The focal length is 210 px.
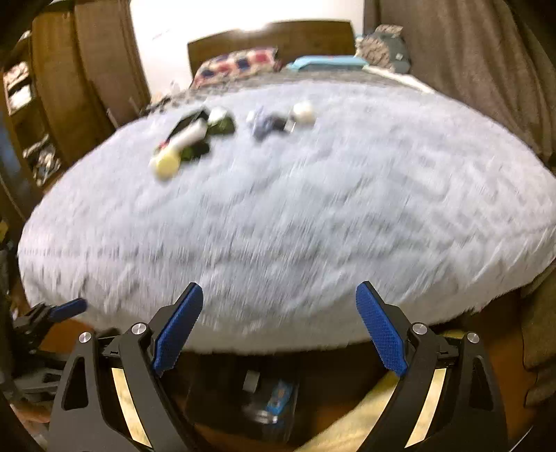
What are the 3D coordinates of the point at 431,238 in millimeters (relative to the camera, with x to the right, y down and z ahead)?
(124, 8, 141)

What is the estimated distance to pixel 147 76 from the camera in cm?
144.8

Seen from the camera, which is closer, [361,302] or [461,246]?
[361,302]

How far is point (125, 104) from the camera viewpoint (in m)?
1.212

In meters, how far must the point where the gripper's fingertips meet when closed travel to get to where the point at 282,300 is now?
0.033

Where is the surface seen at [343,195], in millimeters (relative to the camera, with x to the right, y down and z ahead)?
(53, -27, 168)

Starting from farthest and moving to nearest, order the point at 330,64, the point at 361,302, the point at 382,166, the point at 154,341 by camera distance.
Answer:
the point at 330,64 → the point at 382,166 → the point at 361,302 → the point at 154,341

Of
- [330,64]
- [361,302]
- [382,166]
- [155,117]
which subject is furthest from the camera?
[330,64]

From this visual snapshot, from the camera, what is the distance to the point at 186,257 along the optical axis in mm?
166

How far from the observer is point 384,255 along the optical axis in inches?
5.69

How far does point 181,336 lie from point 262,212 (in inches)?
4.50

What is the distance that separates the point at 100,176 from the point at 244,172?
0.355m

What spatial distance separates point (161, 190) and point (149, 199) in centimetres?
1.8

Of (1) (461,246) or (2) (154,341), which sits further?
(1) (461,246)

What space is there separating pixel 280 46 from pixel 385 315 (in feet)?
6.490

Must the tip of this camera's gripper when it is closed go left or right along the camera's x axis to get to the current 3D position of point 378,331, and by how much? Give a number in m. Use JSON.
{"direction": "right", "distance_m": 0.044}

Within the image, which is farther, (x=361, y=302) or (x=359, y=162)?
(x=359, y=162)

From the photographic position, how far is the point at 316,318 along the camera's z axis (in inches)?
6.20

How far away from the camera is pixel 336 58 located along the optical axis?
113.4cm

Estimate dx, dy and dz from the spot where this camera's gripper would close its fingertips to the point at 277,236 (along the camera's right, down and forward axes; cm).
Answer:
(-0.1, -3.1, 3.1)

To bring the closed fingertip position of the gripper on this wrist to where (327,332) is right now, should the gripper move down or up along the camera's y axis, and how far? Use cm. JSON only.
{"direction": "down", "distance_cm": 5.9}

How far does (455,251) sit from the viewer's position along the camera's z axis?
0.446 ft

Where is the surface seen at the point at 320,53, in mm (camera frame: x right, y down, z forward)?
(359, -1471, 1327)

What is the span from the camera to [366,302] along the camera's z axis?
99 millimetres

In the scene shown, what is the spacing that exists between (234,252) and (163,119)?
0.638 m

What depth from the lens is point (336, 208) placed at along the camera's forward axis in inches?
6.39

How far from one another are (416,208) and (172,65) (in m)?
2.268
